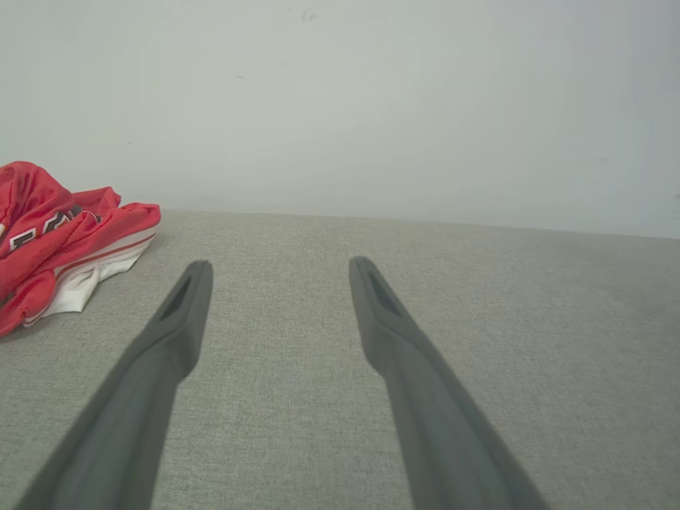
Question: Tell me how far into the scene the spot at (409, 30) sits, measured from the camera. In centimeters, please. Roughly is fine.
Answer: Around 54 centimeters.

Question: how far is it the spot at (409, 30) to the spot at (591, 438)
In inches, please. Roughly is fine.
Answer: Around 22 inches.

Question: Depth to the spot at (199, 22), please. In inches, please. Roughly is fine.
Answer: Around 20 inches.

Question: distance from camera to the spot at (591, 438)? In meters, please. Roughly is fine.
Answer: Around 0.24 meters.

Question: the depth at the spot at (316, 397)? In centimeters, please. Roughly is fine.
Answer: Around 23 centimeters.

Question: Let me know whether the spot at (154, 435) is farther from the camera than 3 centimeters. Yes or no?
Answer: Yes.

